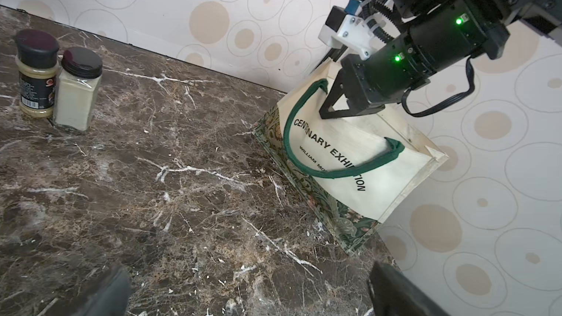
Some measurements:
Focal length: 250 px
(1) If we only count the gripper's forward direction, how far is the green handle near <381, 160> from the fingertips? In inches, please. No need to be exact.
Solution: 10 inches or so.
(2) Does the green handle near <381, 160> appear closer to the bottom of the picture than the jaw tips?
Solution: No.
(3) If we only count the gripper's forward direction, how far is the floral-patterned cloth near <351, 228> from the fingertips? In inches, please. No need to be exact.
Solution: 11 inches or so.
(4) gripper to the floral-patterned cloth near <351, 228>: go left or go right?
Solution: Hmm, right.
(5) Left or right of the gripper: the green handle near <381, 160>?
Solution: For the green handle near <381, 160>, it's right.
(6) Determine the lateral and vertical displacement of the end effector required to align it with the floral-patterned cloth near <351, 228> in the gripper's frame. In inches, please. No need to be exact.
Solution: The gripper should go 8 inches right and 11 inches down.
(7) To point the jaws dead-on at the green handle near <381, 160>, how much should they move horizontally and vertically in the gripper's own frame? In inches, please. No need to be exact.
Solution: To center the green handle near <381, 160> on the tool axis, the gripper moves 8 inches right and 4 inches down.
